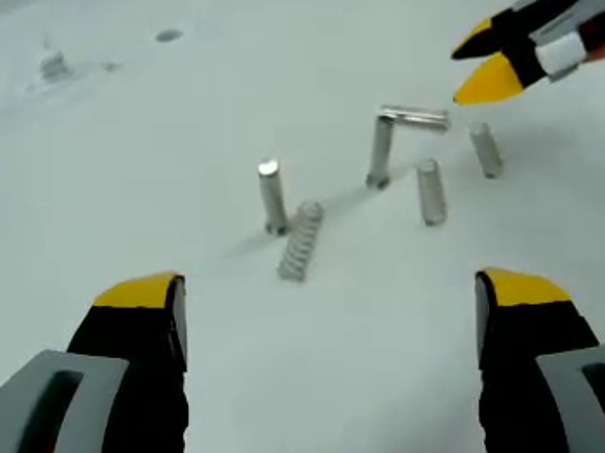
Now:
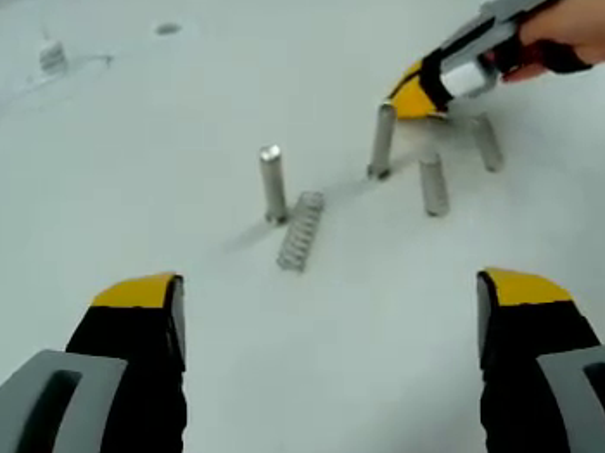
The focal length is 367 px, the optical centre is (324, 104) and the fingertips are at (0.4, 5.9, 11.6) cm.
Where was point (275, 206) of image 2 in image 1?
[275, 217]
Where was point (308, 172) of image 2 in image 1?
[307, 182]
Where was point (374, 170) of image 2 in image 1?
[373, 179]
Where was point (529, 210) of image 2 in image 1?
[528, 215]
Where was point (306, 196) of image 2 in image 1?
[306, 207]
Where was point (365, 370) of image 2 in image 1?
[363, 376]
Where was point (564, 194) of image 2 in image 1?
[563, 198]
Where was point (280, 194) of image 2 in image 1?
[280, 206]
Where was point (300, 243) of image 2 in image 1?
[299, 253]
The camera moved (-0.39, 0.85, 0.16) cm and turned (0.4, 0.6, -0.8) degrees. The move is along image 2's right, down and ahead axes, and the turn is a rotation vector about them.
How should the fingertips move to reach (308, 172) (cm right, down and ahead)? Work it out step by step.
Same point in image 1: (307, 182)
Lens distortion: too large to triangulate
Depth ~ 26.3 cm
Right of the camera = (x - centre x) * depth / focal length = (308 - 324) * 26.3 / 367 = -1.1 cm
Down from the camera = (y - centre y) * depth / focal length = (172 - 104) * 26.3 / 367 = 4.9 cm
Offset = (right, down, depth) - fingertips = (-1.1, 4.9, 26.3) - (0.4, 5.9, 11.6) = (-1.5, -1.0, 14.7) cm
Between the fingers? no
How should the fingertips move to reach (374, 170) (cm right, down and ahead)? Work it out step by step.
Same point in image 1: (373, 179)
Lens distortion: small
Without the rotation = (373, 179) rotated by (-0.4, -0.6, 0.8) degrees = (368, 182)
Disparity in y = 182 - 170 = 12 px
Pixels from centre = 182 - 104 = 78 px
Depth = (focal length * move down - pixels from centre * move ahead) / disparity = (367 * 0.85 - 78 * 0.16) / 12 = (311.95 - 12.48) / 12 = 299.47 / 12 = 25.0 cm
Right of the camera = (x - centre x) * depth / focal length = (374 - 324) * 25.0 / 367 = 3.4 cm
Down from the camera = (y - centre y) * depth / focal length = (170 - 104) * 25.0 / 367 = 4.5 cm
Offset = (right, down, depth) - fingertips = (3.4, 4.5, 25.0) - (0.4, 5.9, 11.6) = (3.0, -1.4, 13.4) cm
Between the fingers? no
